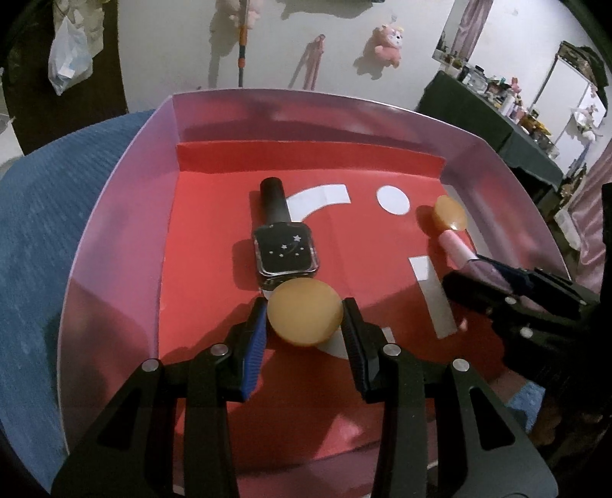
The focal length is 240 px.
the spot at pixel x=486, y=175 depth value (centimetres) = 19.8
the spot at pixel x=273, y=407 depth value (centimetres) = 9.8
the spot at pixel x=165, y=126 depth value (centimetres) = 12.5
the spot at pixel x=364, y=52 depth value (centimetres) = 93.0
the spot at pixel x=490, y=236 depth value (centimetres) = 20.1
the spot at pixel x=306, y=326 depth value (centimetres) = 10.6
